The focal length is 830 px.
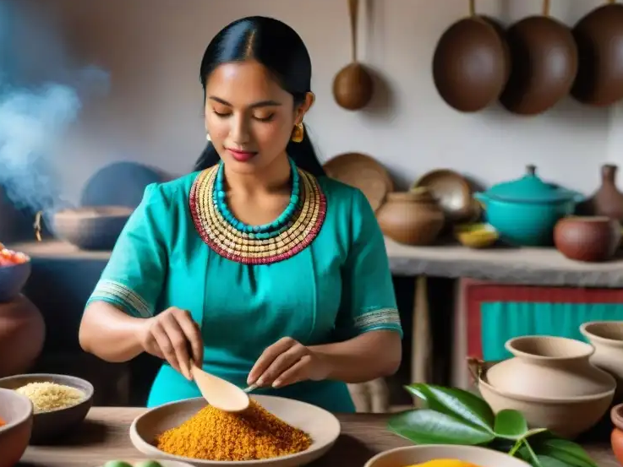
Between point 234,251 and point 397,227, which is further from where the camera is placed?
point 397,227

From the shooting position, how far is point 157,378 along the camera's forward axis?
1.88 metres

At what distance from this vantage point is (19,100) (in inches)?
142

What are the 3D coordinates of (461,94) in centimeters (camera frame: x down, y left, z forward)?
(-58, -63, 348)

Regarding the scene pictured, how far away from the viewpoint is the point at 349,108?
3.57 meters

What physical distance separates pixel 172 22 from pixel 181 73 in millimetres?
230

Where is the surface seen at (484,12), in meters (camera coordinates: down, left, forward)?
(-0.94, -0.73, 3.55)

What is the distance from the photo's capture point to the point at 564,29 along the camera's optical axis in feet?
11.1

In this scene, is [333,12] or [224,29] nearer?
[224,29]

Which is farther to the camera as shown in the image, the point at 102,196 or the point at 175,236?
the point at 102,196

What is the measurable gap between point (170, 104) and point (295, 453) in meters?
2.66

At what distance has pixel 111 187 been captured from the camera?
11.9 feet

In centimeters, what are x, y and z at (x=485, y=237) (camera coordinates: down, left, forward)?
(2, -68, 326)

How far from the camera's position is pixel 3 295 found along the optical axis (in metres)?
2.64

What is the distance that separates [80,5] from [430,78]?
1.58 metres

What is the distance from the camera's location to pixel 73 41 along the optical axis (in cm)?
367

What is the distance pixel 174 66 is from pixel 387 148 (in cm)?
101

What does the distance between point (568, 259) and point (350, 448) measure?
2.03 metres

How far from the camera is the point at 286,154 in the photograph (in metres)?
1.77

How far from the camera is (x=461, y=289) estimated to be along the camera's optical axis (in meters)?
3.13

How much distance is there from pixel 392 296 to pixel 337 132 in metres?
1.98

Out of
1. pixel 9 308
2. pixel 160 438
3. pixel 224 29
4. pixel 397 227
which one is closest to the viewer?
pixel 160 438

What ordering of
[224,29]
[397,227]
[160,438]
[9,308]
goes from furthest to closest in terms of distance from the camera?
[397,227], [9,308], [224,29], [160,438]
